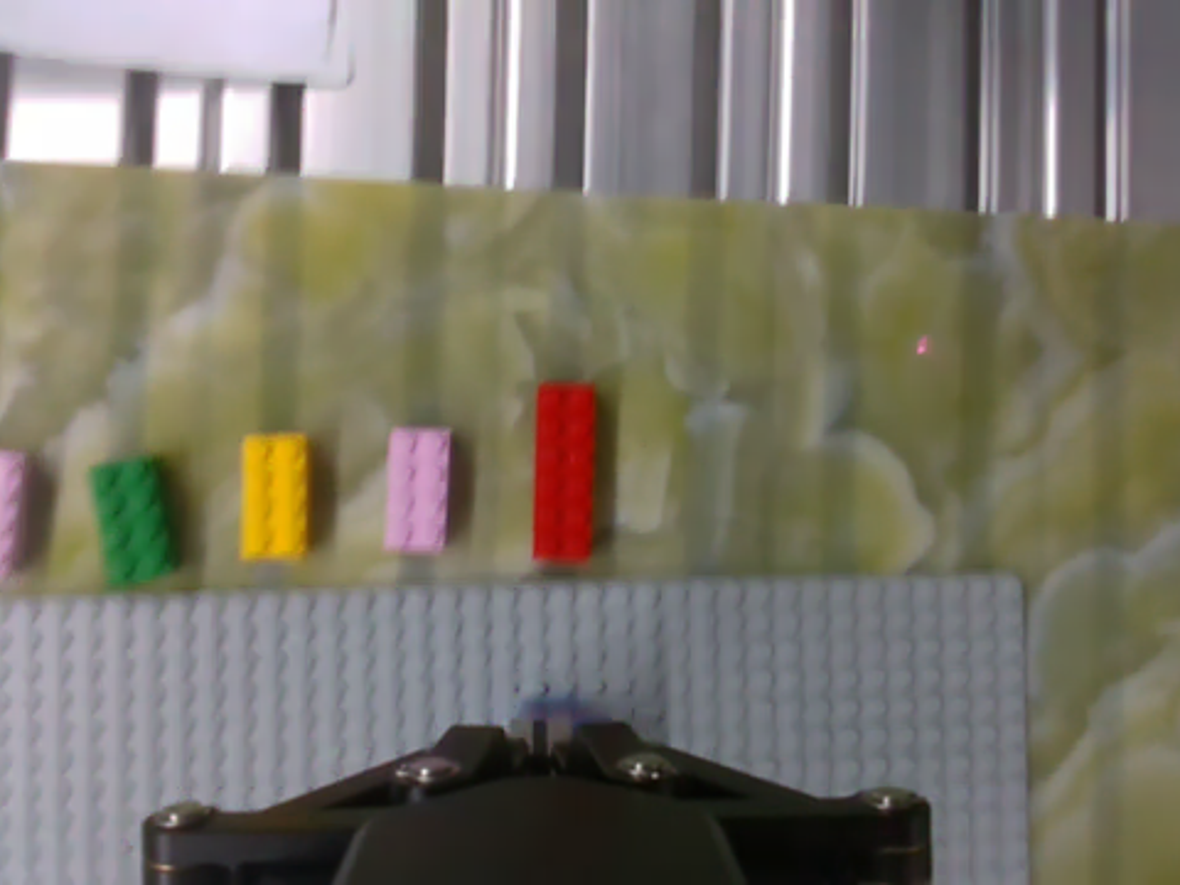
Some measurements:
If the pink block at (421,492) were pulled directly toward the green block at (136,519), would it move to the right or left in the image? left
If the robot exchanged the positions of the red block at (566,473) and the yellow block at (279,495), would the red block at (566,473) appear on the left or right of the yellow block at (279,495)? left
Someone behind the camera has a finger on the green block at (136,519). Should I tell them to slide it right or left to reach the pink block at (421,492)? right
